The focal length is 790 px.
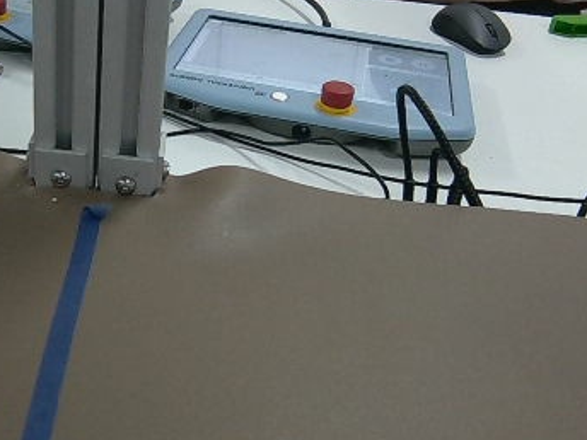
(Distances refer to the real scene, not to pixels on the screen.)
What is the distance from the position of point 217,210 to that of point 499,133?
0.463 metres

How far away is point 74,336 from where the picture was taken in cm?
31.9

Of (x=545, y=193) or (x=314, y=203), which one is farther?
(x=545, y=193)

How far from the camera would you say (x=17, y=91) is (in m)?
0.716

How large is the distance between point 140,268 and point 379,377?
118 millimetres

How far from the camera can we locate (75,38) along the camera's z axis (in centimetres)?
35.2

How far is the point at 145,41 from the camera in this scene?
0.357 meters

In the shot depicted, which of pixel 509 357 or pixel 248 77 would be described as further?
pixel 248 77

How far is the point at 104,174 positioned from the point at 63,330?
3.88 inches

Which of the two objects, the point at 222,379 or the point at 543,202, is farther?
the point at 543,202

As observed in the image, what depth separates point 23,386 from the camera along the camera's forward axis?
29.3 cm

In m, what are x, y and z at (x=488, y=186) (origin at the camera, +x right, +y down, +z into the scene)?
(0.169, -0.029, 0.704)

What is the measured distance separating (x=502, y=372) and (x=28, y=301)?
0.673 feet

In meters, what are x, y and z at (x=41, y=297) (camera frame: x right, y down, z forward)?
(-0.109, 0.034, 0.335)

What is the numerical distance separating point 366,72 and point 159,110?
0.445m

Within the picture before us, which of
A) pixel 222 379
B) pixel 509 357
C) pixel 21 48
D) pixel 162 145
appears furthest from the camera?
pixel 21 48

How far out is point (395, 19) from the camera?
1032mm

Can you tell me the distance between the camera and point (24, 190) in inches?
15.48

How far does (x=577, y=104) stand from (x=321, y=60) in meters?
0.296

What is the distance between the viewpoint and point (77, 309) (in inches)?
13.08

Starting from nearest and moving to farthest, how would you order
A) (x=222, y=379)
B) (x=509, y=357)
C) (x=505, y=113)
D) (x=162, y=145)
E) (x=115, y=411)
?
(x=115, y=411) < (x=222, y=379) < (x=509, y=357) < (x=162, y=145) < (x=505, y=113)

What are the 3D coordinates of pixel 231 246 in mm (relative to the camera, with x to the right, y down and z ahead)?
(-31, 13, 387)

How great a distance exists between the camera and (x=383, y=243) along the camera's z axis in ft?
1.356
